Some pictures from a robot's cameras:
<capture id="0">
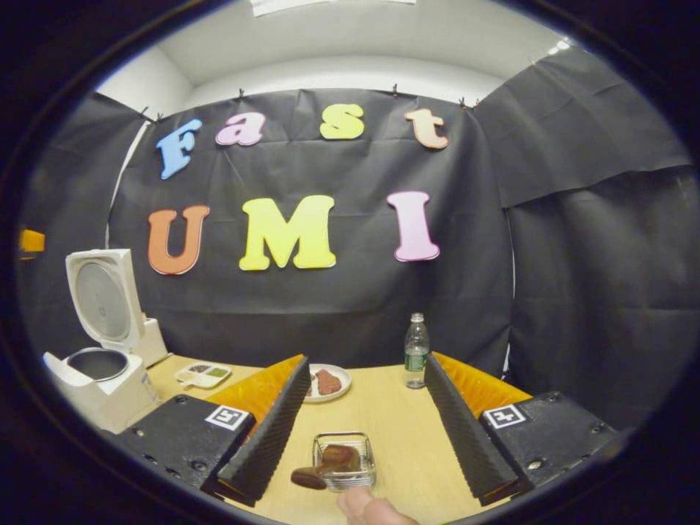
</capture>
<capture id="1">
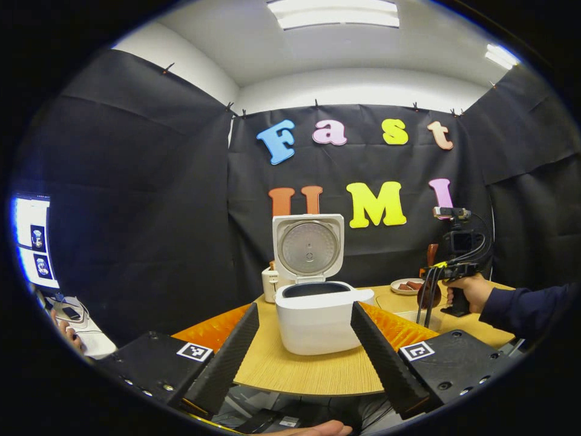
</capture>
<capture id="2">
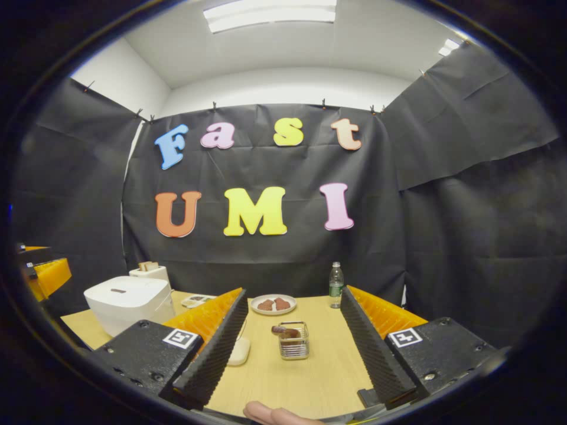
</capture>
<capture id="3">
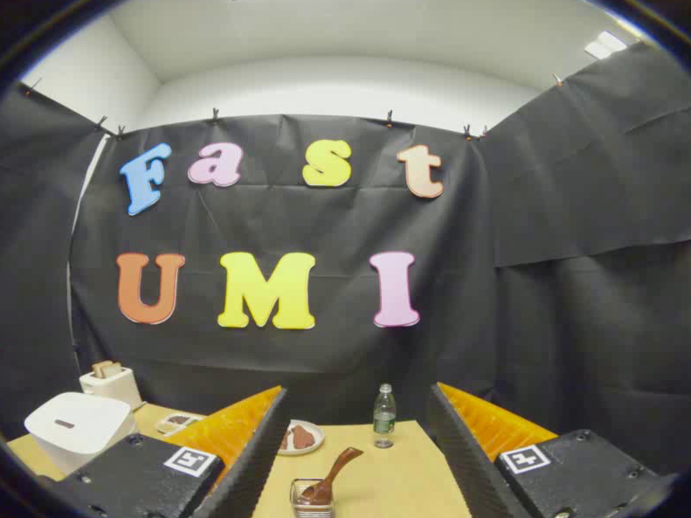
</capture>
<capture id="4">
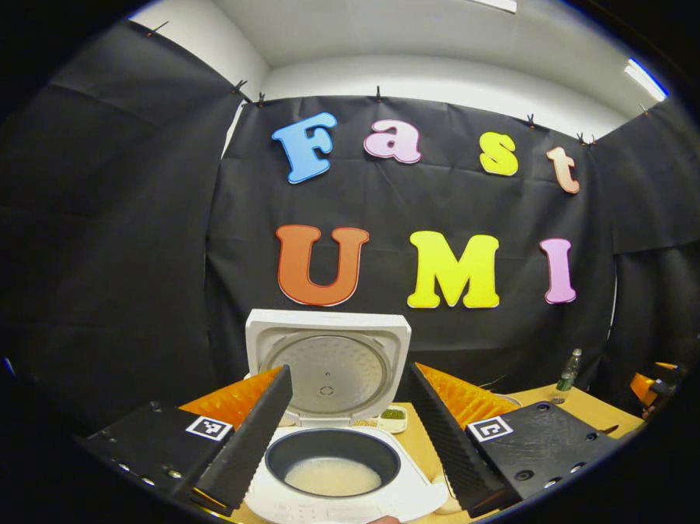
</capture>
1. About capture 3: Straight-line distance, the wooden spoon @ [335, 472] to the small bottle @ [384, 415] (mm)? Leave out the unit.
305
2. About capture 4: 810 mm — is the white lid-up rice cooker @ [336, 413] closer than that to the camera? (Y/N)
Y.
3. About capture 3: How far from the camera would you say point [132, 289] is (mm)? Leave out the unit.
848
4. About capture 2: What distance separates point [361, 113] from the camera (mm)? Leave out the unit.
1171
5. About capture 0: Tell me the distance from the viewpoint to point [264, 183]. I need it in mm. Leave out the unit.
812
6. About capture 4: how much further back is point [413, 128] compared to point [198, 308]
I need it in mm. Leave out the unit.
125
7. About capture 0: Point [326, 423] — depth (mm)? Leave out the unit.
364
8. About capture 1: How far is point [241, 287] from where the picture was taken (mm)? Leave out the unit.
1091
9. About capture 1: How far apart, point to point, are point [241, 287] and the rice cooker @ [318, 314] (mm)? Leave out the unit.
878
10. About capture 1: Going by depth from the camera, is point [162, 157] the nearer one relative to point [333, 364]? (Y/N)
N.
